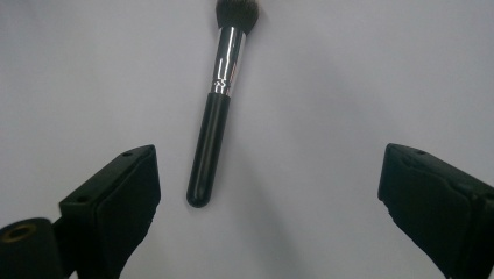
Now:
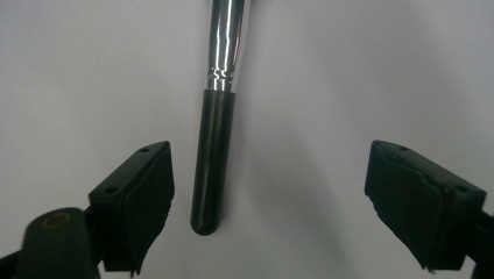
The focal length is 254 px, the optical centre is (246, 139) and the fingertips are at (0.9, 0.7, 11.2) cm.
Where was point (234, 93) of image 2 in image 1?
[230, 98]
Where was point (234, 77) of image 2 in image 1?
[231, 86]
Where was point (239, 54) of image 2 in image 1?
[235, 71]
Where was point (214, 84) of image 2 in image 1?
[216, 89]
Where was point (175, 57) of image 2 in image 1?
[186, 71]
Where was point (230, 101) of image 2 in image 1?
[226, 103]
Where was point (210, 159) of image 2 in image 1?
[208, 142]
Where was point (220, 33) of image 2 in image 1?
[223, 55]
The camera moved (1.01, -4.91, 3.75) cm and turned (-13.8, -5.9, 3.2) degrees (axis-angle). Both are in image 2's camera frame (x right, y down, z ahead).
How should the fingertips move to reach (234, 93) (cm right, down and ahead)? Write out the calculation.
Match in image 1: (230, 98)
Lens distortion: small
With the camera's turn undone = (230, 98) rotated by (13.8, 5.9, -3.2) degrees = (252, 32)
Shift in y = 32 - 93 = -61 px
Pixels from centre = 32 - 139 = -107 px
Depth = (focal length * move down - pixels from centre * move ahead) / shift = (254 * (-4.91) - (-107) * 3.75) / (-61) = (-1247.14 - (-401.25)) / (-61) = -845.89 / (-61) = 13.9 cm
Right of the camera = (x - centre x) * depth / focal length = (234 - 246) * 13.9 / 254 = -0.7 cm
Down from the camera = (y - centre y) * depth / focal length = (93 - 139) * 13.9 / 254 = -2.5 cm
Offset = (right, down, depth) - fingertips = (-0.7, -2.5, 13.9) - (0.9, 0.7, 11.2) = (-1.6, -3.2, 2.7) cm
Between the fingers? no
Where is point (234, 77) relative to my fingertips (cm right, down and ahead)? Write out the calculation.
Match in image 1: (231, 86)
Lens distortion: small
With the camera's turn undone = (231, 86) rotated by (13.8, 5.9, -3.2) degrees = (252, 18)
Shift in y = 18 - 77 = -59 px
Pixels from centre = 18 - 139 = -121 px
Depth = (focal length * move down - pixels from centre * move ahead) / shift = (254 * (-4.91) - (-121) * 3.75) / (-59) = (-1247.14 - (-453.75)) / (-59) = -793.39 / (-59) = 13.4 cm
Right of the camera = (x - centre x) * depth / focal length = (234 - 246) * 13.4 / 254 = -0.6 cm
Down from the camera = (y - centre y) * depth / focal length = (77 - 139) * 13.4 / 254 = -3.3 cm
Offset = (right, down, depth) - fingertips = (-0.6, -3.3, 13.4) - (0.9, 0.7, 11.2) = (-1.5, -4.0, 2.2) cm
Between the fingers? no
